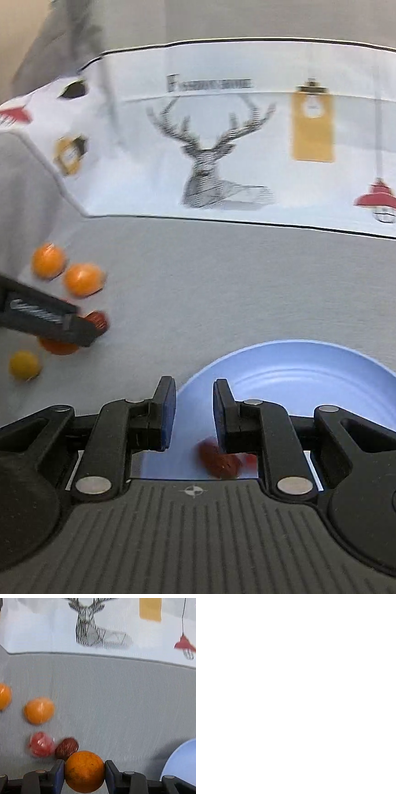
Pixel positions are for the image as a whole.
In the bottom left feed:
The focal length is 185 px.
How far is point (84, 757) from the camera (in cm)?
13.6
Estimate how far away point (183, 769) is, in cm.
23.0
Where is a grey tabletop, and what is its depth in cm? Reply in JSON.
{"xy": [141, 708], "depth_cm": 28.6}
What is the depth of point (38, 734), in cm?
21.2
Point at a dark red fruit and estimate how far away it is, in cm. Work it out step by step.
Pixel: (67, 748)
Opposite edges: (55, 757), (76, 739)
Span in pixels = sqrt((76 - 55)^2 + (757 - 739)^2) = 28 px
Real span ≈ 3.3 cm
Distance from the camera = focal length * real span / span in pixels = 185 * 3.3 / 28 = 21.8 cm
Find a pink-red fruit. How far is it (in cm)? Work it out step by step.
Pixel: (41, 744)
Opposite edges: (32, 735), (49, 756)
Span in pixels = sqrt((49 - 32)^2 + (756 - 735)^2) = 27 px
Real span ≈ 3.2 cm
Distance from the camera = focal length * real span / span in pixels = 185 * 3.2 / 27 = 21.9 cm
